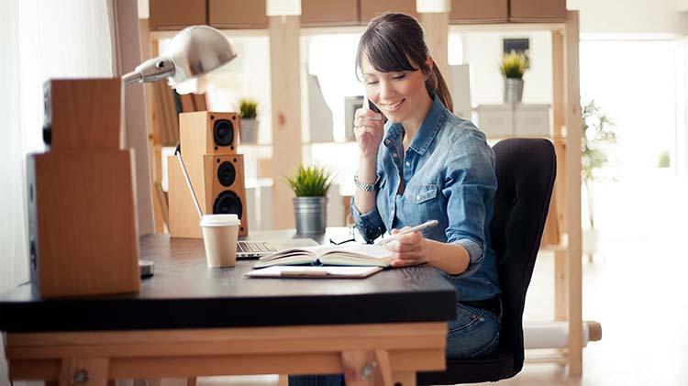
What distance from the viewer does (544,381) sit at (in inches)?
136

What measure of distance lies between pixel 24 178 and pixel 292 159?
1.53m

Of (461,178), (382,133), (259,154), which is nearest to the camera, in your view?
(461,178)

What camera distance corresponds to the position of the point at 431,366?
1240mm

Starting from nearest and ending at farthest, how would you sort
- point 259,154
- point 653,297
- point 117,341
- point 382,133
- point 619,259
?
point 117,341
point 382,133
point 259,154
point 653,297
point 619,259

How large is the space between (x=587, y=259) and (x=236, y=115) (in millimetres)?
6060

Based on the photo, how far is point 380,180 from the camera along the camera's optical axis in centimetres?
215

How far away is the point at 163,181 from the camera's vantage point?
146 inches

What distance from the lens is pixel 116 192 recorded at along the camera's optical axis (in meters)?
1.25

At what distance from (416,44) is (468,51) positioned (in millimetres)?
1726

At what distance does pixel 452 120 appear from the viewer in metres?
1.98

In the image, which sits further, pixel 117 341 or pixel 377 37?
pixel 377 37

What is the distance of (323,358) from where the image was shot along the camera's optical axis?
124 cm

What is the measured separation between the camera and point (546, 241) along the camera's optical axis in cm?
368

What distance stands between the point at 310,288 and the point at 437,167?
2.23ft

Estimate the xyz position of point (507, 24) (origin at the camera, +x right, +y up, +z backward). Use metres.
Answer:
(0.74, 0.76, -3.48)

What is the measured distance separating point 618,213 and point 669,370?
585 cm

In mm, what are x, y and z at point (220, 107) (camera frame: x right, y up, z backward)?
(-598, 413, -3740)

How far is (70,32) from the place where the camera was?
8.09 ft

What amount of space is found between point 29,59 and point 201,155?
22.5 inches

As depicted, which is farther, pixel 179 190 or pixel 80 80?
pixel 179 190

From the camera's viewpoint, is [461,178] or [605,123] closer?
[461,178]

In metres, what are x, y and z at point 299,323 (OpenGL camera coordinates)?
(-0.07, -0.20, -1.20)
